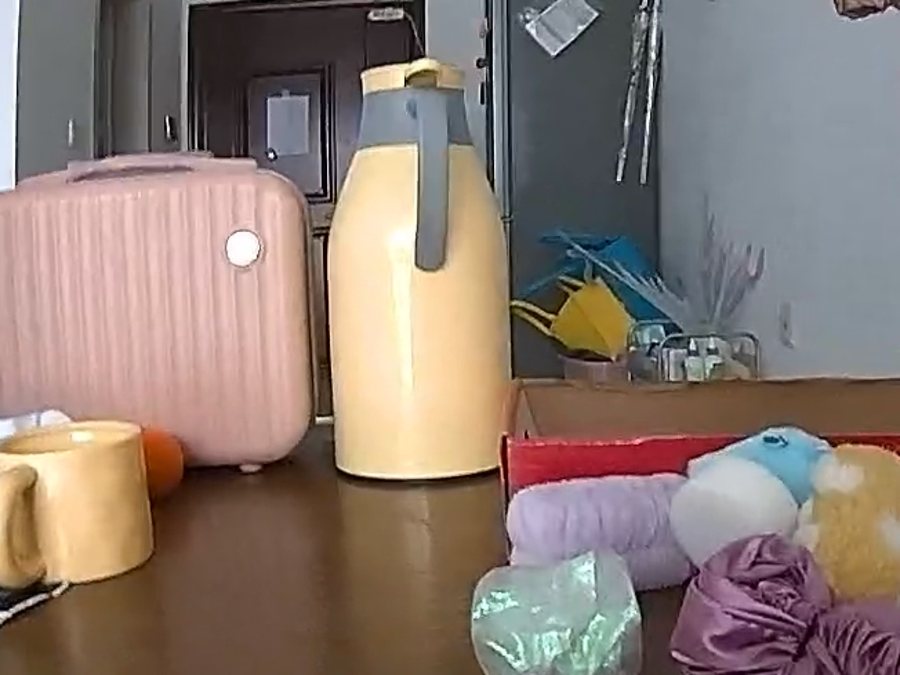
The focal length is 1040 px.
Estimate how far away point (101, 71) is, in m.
3.487
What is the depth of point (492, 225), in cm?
74.7
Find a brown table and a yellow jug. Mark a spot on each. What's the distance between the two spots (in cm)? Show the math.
Brown table: at (378, 602), depth: about 50.5 cm
Yellow jug: at (420, 285), depth: about 71.7 cm
Gap in the image plane: about 19.8 cm
Depth gap = 71.7 - 50.5 = 21.2 cm
Straight-line distance = sqrt(gap in the image plane^2 + depth gap^2) = sqrt(19.8^2 + 21.2^2) = 29.0 cm
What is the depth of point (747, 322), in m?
2.508
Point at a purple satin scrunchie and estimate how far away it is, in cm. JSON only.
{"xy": [799, 643], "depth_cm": 37.7}
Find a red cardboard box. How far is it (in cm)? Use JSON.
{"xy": [608, 452], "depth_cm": 53.7}
